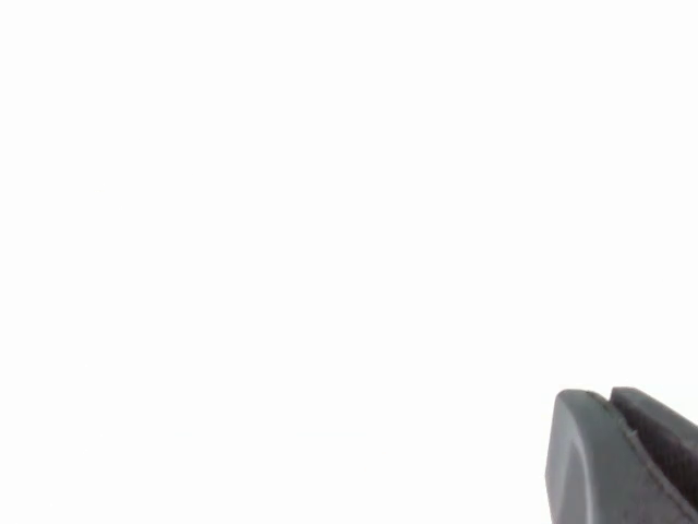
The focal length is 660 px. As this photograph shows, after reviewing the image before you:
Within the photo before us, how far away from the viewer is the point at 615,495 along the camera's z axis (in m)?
0.078

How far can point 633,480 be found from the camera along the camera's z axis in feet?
0.266

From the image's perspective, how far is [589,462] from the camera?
8.6cm
